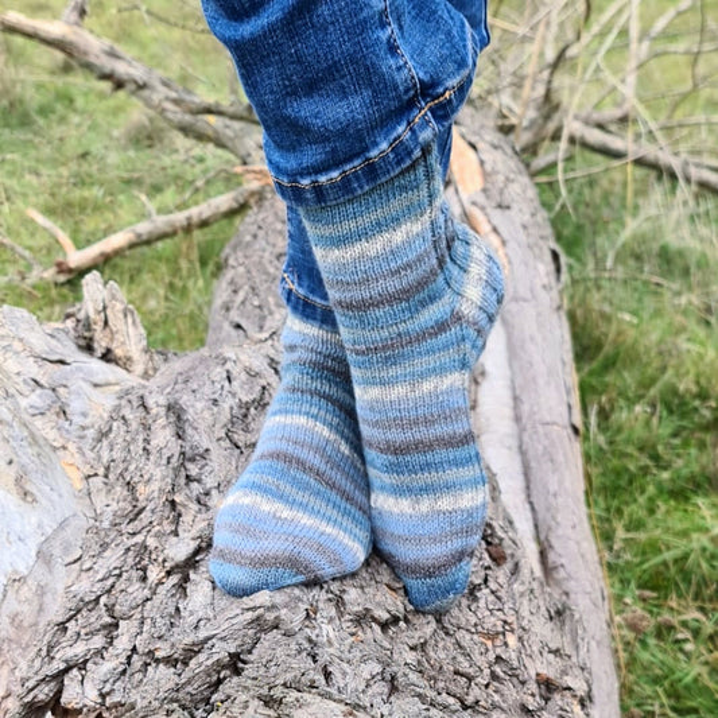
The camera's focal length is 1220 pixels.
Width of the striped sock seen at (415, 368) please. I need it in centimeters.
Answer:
~7.5 cm
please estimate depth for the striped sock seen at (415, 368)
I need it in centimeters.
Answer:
~74.3 cm
